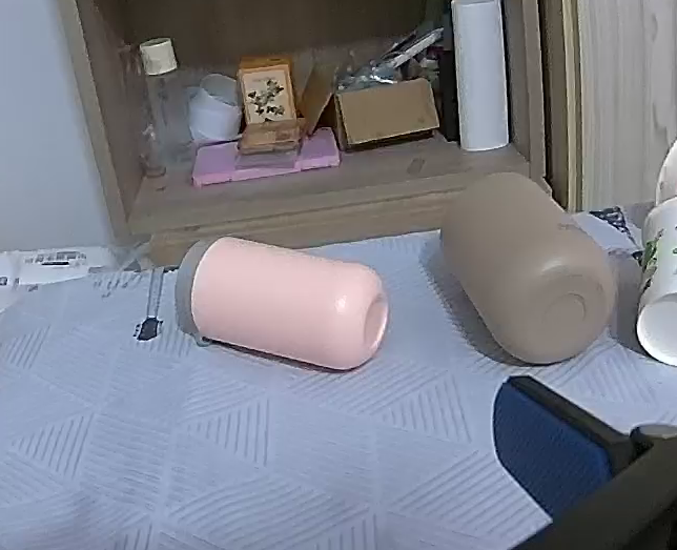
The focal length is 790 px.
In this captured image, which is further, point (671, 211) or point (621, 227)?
point (621, 227)

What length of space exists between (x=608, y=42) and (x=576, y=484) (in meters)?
0.705

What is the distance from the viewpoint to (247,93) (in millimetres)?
967

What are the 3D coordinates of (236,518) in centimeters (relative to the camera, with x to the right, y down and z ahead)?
(-4.4, 11.2, 34.4)

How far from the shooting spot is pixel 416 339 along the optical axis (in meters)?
0.456

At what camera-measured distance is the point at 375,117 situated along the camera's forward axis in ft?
3.011

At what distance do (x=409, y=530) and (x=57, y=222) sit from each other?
100.5 centimetres

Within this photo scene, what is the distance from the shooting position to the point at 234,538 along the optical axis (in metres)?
0.333

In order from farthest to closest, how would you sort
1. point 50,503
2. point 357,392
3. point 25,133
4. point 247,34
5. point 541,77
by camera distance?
point 25,133 > point 247,34 > point 541,77 > point 357,392 > point 50,503

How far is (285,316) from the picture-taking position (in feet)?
1.387

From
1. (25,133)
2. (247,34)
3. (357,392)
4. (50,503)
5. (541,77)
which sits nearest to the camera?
(50,503)

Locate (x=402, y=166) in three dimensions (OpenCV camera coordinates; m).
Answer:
(0.074, -0.123, 0.893)

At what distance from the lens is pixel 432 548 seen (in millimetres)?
320

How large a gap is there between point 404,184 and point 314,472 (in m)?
0.530

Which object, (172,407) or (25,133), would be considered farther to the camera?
(25,133)

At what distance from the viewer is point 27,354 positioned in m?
0.474

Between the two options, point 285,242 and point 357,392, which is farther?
point 285,242

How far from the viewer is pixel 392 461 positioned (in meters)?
0.370

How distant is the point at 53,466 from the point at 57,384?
7.5cm

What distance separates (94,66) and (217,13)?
0.276m

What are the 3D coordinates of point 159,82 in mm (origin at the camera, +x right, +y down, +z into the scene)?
(-214, -231, 907)

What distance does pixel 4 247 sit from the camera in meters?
1.207

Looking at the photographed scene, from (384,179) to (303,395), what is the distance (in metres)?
0.487
